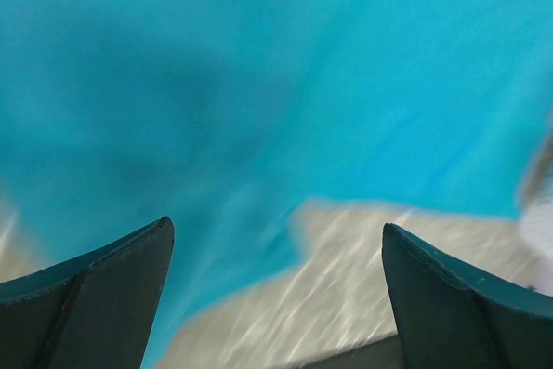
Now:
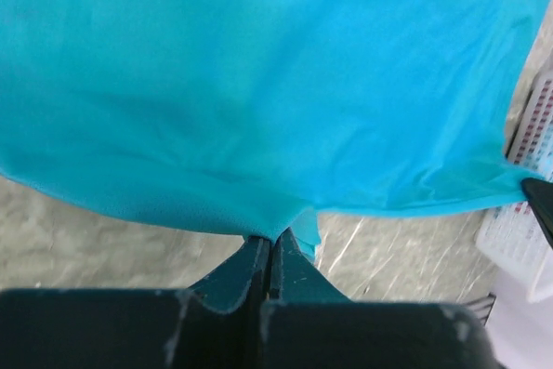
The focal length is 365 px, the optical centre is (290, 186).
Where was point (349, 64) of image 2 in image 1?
[403, 48]
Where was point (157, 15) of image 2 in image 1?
out of view
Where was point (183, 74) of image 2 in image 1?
[231, 61]
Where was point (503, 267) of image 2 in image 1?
[548, 263]
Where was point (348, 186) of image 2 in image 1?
[394, 178]
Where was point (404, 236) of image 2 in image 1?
[446, 229]
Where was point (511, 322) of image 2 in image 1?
hidden
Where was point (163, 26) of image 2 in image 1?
[212, 8]
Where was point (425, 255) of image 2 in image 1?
[466, 248]
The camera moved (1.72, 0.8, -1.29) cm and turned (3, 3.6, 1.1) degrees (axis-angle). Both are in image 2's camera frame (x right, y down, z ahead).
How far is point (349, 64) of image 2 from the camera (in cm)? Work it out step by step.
Same point in image 1: (403, 48)
Lens distortion: small
Without the rotation = (403, 48) rotated by (-3, -3.6, -1.1) degrees = (374, 70)
Disparity in x = 374 - 349 = 25 px
Pixels from centre = 374 - 290 = 84 px
Depth = (focal length * move right - pixels from centre * move ahead) / disparity = (365 * 1.72 - 84 * (-1.29)) / 25 = (627.8 - (-108.36)) / 25 = 736.16 / 25 = 29.4 cm
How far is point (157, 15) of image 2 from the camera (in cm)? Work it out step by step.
Same point in image 1: out of view, so can't triangulate
Depth by eye ≈ 19.8 cm
